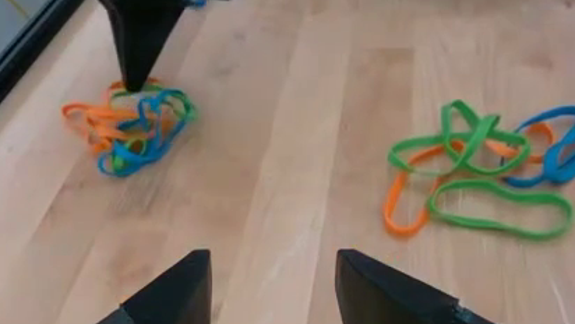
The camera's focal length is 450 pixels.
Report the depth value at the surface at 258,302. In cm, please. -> Roughly 23.8 centimeters.
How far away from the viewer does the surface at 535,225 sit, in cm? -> Roughly 25.9 centimeters.
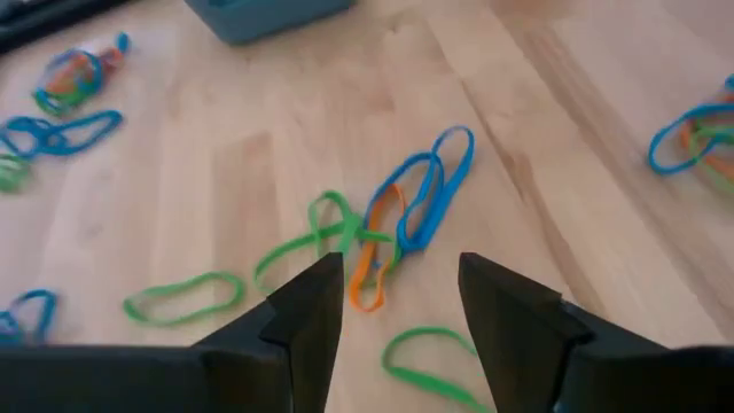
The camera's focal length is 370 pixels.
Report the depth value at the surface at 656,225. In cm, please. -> Roughly 17.9 centimeters.
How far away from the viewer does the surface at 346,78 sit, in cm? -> Roughly 28.2 centimeters.
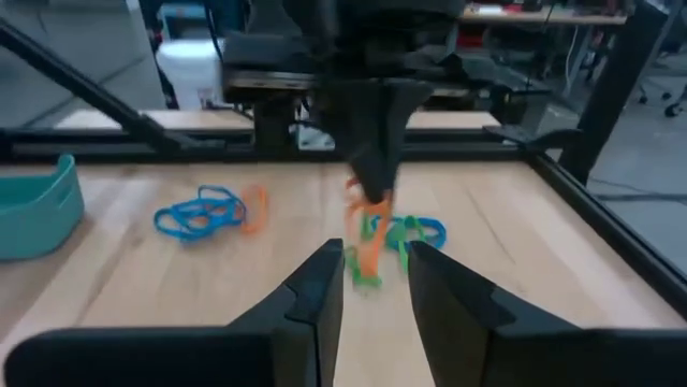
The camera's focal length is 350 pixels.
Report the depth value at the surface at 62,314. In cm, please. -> Roughly 27.3 centimeters.
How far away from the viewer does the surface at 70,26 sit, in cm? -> Roughly 340.0 centimeters.
